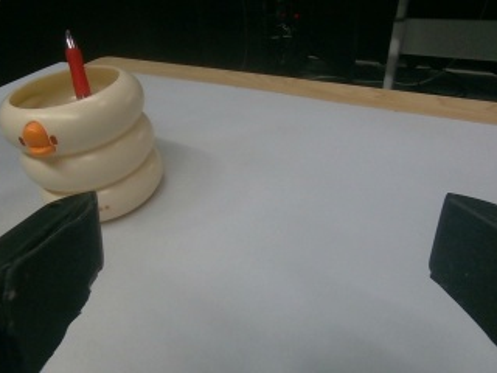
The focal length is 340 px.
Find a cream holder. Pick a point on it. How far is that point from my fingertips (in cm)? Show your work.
Where the fingertips would meet: at (257, 212), depth ≈ 11.2 cm
Cream holder: at (84, 139), depth ≈ 22.1 cm
Ahead = object depth - fingertip depth = 22.1 - 11.2 = 10.9 cm
Right of the fingertips ≈ -10.5 cm
Down from the fingertips ≈ -4.0 cm
Distance = sqrt(ahead^2 + right^2 + down^2) = sqrt(10.9^2 + (-10.5)^2 + (-4.0)^2) = 15.7 cm
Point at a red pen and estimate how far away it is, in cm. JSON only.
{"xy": [72, 52], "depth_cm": 26.3}
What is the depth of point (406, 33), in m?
1.45
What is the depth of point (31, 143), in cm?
21.1
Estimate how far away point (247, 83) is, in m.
0.52
